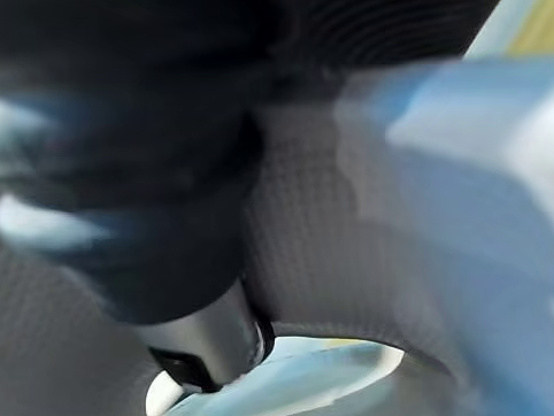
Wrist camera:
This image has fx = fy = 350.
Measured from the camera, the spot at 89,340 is 6.8 cm away.
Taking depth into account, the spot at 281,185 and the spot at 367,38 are 3.1 cm apart.
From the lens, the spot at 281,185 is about 7.0 cm away.
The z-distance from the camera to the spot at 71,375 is 6.9 cm.
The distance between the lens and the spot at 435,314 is 7.4 cm.
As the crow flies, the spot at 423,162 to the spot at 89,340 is 7.0 cm.
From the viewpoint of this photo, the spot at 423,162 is 6.2 cm away.
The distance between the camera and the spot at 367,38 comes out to 6.1 cm.
